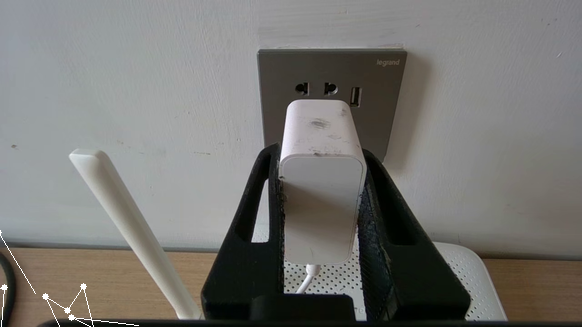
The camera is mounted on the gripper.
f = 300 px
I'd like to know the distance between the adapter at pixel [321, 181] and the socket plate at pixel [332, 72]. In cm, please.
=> 8.9 cm
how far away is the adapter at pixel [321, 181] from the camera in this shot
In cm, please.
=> 10.3 cm
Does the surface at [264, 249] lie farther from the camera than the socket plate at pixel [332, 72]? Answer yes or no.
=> No
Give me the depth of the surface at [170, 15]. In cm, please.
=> 16.2 cm
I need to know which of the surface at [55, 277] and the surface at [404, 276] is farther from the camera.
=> The surface at [55, 277]
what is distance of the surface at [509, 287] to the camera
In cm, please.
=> 26.3 cm
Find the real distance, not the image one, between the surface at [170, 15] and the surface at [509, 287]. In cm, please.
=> 34.1 cm
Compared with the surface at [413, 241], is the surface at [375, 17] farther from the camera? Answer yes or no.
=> Yes
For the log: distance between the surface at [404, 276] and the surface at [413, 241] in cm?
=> 1.4 cm
